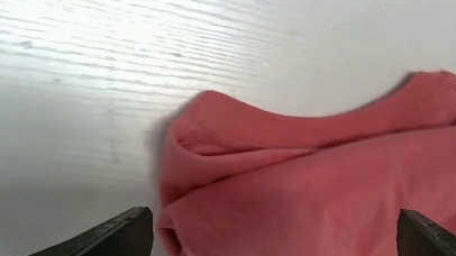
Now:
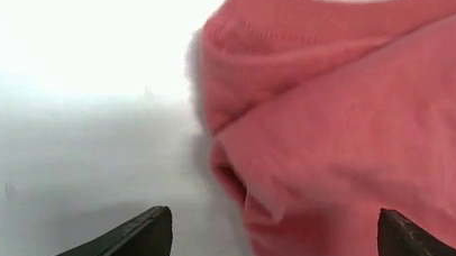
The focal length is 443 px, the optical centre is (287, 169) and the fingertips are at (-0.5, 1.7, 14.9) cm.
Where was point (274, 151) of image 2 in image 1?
[207, 223]
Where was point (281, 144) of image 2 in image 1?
[213, 219]
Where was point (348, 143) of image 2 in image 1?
[262, 224]
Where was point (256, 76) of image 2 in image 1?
[204, 166]
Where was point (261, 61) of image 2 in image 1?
[209, 155]
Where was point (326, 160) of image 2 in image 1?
[244, 234]
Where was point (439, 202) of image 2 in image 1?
out of view
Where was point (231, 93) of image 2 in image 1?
[182, 176]
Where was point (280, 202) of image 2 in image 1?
out of view
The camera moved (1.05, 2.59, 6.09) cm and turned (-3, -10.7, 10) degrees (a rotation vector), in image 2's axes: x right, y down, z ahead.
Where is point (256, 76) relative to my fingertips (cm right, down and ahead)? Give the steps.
Same point in image 1: (204, 166)
Lens distortion: small
Corrected for the turn = (204, 166) rotated by (3, 10.7, -10) degrees = (286, 150)
Parallax in y = 150 - 76 = 74 px
Pixels from centre = 150 - 169 = -19 px
Depth = (focal length × move down - pixels from centre × move ahead) / parallax = (443 × 2.59 - (-19) × 6.09) / 74 = (1147.37 - (-115.71)) / 74 = 1263.08 / 74 = 17.1 cm
Right of the camera = (x - centre x) × depth / focal length = (256 - 287) × 17.1 / 443 = -1.2 cm
Down from the camera = (y - centre y) × depth / focal length = (76 - 169) × 17.1 / 443 = -3.6 cm
Offset = (right, down, depth) - fingertips = (-1.2, -3.6, 17.1) - (-0.5, 1.7, 14.9) = (-0.7, -5.3, 2.2) cm
Would closing now pinch that exact spot? no
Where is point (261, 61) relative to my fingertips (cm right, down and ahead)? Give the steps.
Same point in image 1: (209, 155)
Lens distortion: small
Corrected for the turn = (209, 155) rotated by (3, 10.7, -10) degrees = (289, 139)
Parallax in y = 139 - 61 = 78 px
Pixels from centre = 139 - 169 = -30 px
Depth = (focal length × move down - pixels from centre × move ahead) / parallax = (443 × 2.59 - (-30) × 6.09) / 78 = (1147.37 - (-182.7)) / 78 = 1330.07 / 78 = 17.1 cm
Right of the camera = (x - centre x) × depth / focal length = (261 - 287) × 17.1 / 443 = -1.0 cm
Down from the camera = (y - centre y) × depth / focal length = (61 - 169) × 17.1 / 443 = -4.2 cm
Offset = (right, down, depth) - fingertips = (-1.0, -4.2, 17.1) - (-0.5, 1.7, 14.9) = (-0.5, -5.9, 2.2) cm
Would closing now pinch that exact spot? no
